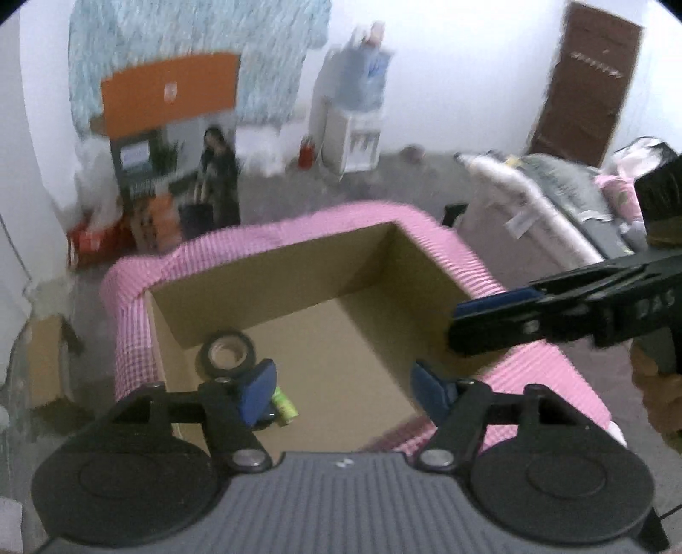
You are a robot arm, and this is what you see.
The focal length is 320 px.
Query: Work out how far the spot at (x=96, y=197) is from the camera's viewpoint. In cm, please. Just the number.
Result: 111.0
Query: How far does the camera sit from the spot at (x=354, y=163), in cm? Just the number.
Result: 178.6
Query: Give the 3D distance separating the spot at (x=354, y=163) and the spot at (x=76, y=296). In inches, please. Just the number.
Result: 63.2
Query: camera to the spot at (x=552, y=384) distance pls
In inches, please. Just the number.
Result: 15.1
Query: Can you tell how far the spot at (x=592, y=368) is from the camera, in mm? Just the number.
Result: 564
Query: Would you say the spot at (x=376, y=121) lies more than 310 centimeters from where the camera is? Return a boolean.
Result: False
